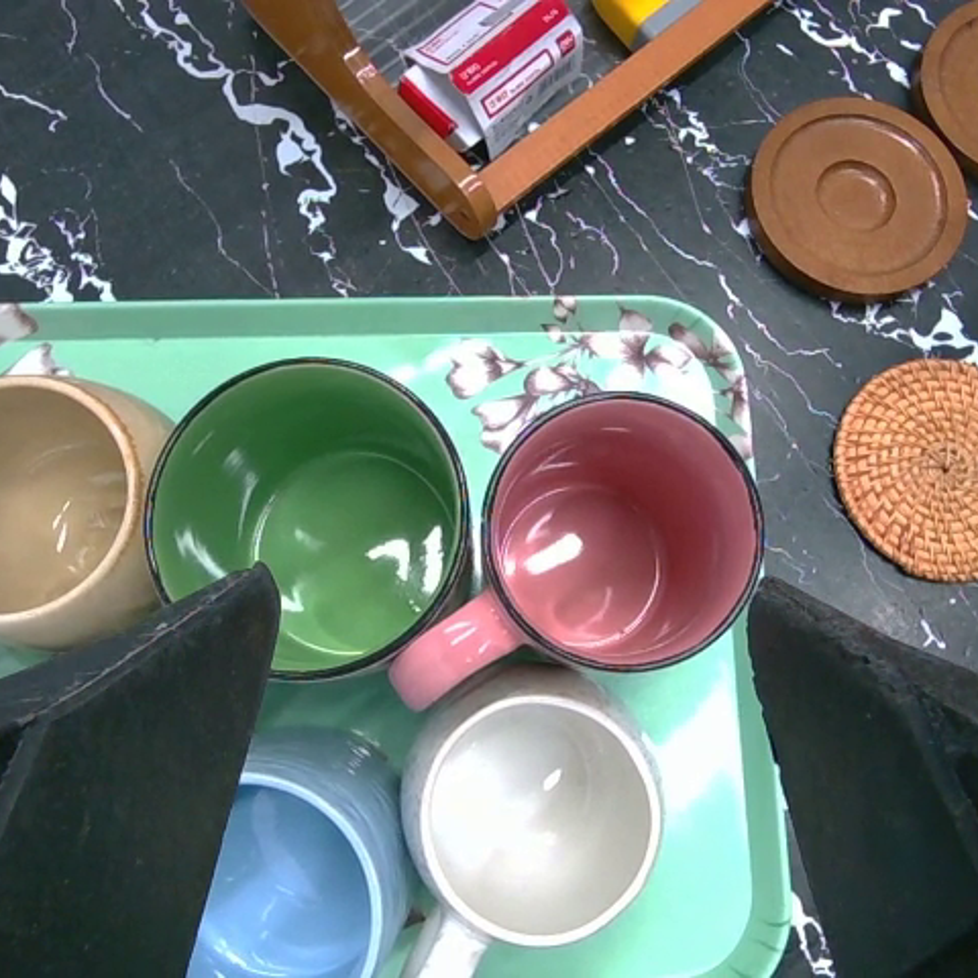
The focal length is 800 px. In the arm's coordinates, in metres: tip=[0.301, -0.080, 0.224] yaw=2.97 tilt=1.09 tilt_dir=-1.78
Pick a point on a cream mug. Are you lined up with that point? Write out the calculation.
Cream mug: at (17, 490)
Spot straight below the gripper: (491, 625)
Gap right in the image ≈ -0.193 m
Gap up in the image ≈ 0.058 m
Image right, in the arm's axes = (cos(yaw), sin(yaw)) = (cos(2.97), sin(2.97)) = (-0.985, 0.171)
Image up, in the arm's axes = (-sin(yaw), cos(yaw)) = (-0.171, -0.985)
Move = gap right × image right + gap up × image up = -0.193 × (-0.985, 0.171) + 0.058 × (-0.171, -0.985) = (0.180, -0.090) m
Target = tip + move = (0.301, -0.080) + (0.180, -0.090) = (0.481, -0.170) m
Distance to move = √(0.180² + (-0.090)²) = 0.201 m
Lined up (within 0.02 m)? 0.201 ≥ 0.02, so no
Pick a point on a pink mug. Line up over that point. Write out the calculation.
Pink mug: at (620, 510)
Spot straight below the gripper: (491, 625)
Gap right in the image ≈ 0.057 m
Gap up in the image ≈ 0.056 m
Image right, in the arm's axes = (cos(yaw), sin(yaw)) = (cos(2.97), sin(2.97)) = (-0.985, 0.171)
Image up, in the arm's axes = (-sin(yaw), cos(yaw)) = (-0.171, -0.985)
Move = gap right × image right + gap up × image up = 0.057 × (-0.985, 0.171) + 0.056 × (-0.171, -0.985) = (-0.066, -0.045) m
Target = tip + move = (0.301, -0.080) + (-0.066, -0.045) = (0.235, -0.125) m
Distance to move = √((-0.066)² + (-0.045)²) = 0.080 m
Already lined up (within 0.02 m)? 0.080 ≥ 0.02, so no
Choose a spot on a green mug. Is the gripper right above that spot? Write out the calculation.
Green mug: at (312, 469)
Spot straight below the gripper: (491, 625)
Gap right in the image ≈ -0.075 m
Gap up in the image ≈ 0.071 m
Image right, in the arm's axes = (cos(yaw), sin(yaw)) = (cos(2.97), sin(2.97)) = (-0.985, 0.171)
Image up, in the arm's axes = (-sin(yaw), cos(yaw)) = (-0.171, -0.985)
Move = gap right × image right + gap up × image up = -0.075 × (-0.985, 0.171) + 0.071 × (-0.171, -0.985) = (0.062, -0.083) m
Target = tip + move = (0.301, -0.080) + (0.062, -0.083) = (0.363, -0.163) m
Distance to move = √(0.062² + (-0.083)²) = 0.104 m
Lined up (within 0.02 m)? 0.104 ≥ 0.02, so no
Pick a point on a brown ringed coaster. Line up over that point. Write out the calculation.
Brown ringed coaster: at (854, 198)
Spot straight below the gripper: (491, 625)
Gap right in the image ≈ 0.181 m
Gap up in the image ≈ 0.217 m
Image right, in the arm's axes = (cos(yaw), sin(yaw)) = (cos(2.97), sin(2.97)) = (-0.985, 0.171)
Image up, in the arm's axes = (-sin(yaw), cos(yaw)) = (-0.171, -0.985)
Move = gap right × image right + gap up × image up = 0.181 × (-0.985, 0.171) + 0.217 × (-0.171, -0.985) = (-0.215, -0.183) m
Target = tip + move = (0.301, -0.080) + (-0.215, -0.183) = (0.086, -0.263) m
Distance to move = √((-0.215)² + (-0.183)²) = 0.282 m
Already lined up (within 0.02 m)? 0.282 ≥ 0.02, so no
